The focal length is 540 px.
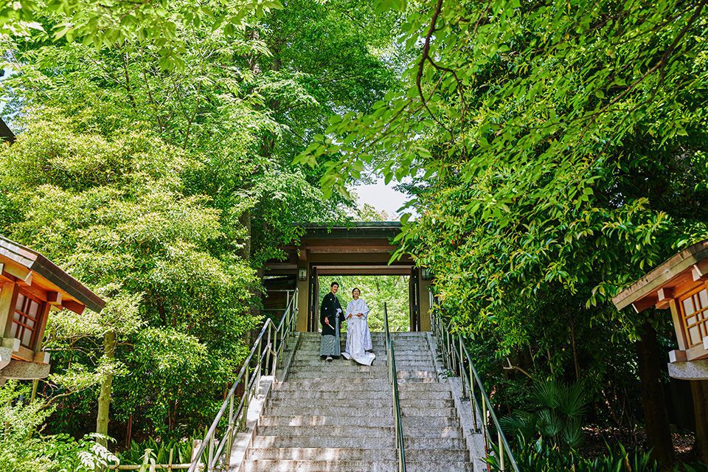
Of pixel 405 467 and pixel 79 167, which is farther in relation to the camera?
pixel 79 167

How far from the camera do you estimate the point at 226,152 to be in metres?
8.68

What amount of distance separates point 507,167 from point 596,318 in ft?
8.26

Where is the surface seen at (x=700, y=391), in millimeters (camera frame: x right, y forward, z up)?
(5424, 8430, -2432)

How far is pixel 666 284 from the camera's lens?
13.5 feet

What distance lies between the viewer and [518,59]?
596 centimetres

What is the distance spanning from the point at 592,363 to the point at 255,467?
485cm

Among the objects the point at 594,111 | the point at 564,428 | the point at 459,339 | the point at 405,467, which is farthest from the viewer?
the point at 459,339

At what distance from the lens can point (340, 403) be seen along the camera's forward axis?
8391 millimetres

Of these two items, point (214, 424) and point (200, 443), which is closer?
point (214, 424)

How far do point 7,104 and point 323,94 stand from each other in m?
7.10

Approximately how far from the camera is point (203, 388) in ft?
25.0

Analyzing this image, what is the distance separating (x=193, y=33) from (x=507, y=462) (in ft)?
25.2

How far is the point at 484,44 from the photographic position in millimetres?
4098

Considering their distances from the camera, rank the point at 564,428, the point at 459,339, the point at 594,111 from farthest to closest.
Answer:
the point at 459,339
the point at 564,428
the point at 594,111

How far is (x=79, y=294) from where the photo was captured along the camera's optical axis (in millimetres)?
4680

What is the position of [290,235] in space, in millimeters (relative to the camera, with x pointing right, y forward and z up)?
(-1307, 11156, 8)

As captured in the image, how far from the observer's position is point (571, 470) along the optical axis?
20.0 ft

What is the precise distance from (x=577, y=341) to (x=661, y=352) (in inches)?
105

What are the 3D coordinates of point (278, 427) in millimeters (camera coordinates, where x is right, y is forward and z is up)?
(-1078, 7672, -2728)

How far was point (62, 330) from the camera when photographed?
6.44 m

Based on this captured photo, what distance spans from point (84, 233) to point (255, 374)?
3162mm
